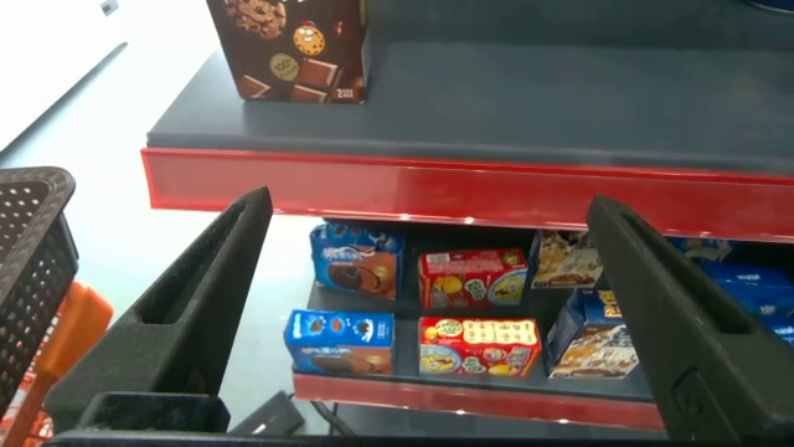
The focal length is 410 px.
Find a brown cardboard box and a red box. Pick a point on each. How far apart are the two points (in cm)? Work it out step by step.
Brown cardboard box: pixel (293, 41), depth ≈ 24.5 cm
Red box: pixel (475, 347), depth ≈ 49.3 cm
Difference across the image ≈ 30.3 cm
Depth difference = 49.3 − 24.5 = 24.8 cm
Distance = √(difference across the image² + depth difference²) = √(30.3² + 24.8²) = 39.2 cm
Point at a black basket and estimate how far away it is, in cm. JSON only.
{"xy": [37, 188], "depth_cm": 31.6}
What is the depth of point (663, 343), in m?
0.089
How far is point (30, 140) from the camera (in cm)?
167.5
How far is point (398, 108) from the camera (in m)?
0.270
